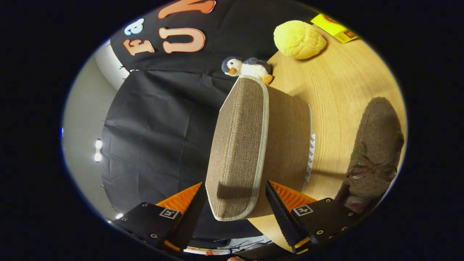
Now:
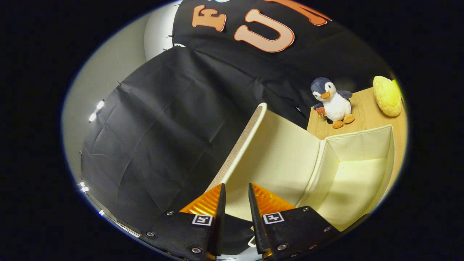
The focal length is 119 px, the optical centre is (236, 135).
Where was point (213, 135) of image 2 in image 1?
[185, 131]
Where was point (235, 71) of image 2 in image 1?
[183, 75]
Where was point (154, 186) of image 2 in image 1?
[161, 185]
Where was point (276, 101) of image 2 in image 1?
[226, 84]
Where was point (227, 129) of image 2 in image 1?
[194, 122]
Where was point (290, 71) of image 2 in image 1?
[222, 58]
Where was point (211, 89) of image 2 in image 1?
[171, 96]
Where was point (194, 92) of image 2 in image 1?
[160, 104]
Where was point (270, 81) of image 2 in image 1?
[214, 70]
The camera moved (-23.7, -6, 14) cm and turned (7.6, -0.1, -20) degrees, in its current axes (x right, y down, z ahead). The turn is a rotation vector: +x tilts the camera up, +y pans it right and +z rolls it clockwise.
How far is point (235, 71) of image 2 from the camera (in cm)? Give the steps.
In image 1: (183, 75)
Lens distortion: too large to triangulate
Depth by eye ≈ 77.3 cm
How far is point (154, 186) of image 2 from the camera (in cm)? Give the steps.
In image 1: (161, 185)
Lens distortion: too large to triangulate
Depth by eye ≈ 60.9 cm
